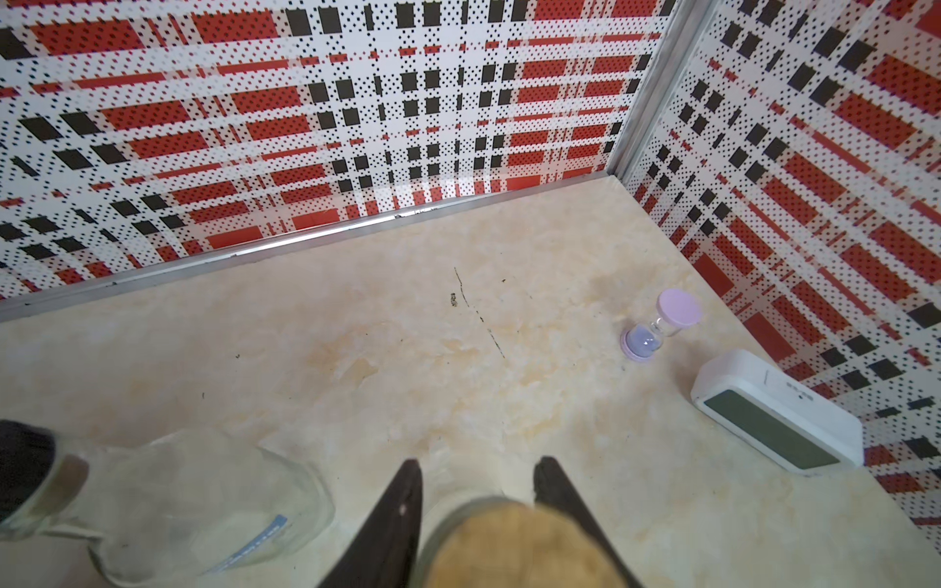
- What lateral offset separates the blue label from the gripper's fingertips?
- 12.5cm to the left.
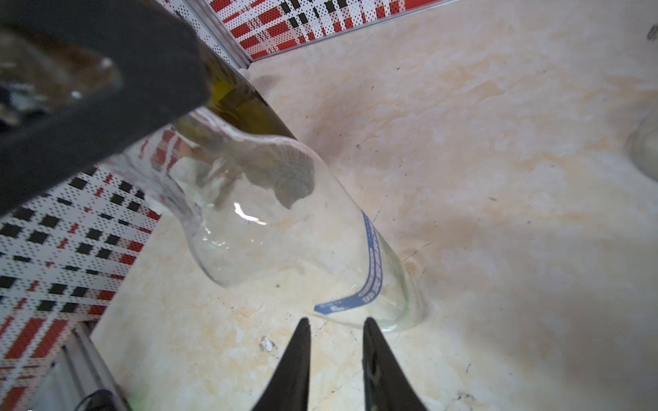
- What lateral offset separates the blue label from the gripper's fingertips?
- 1.9cm to the right.
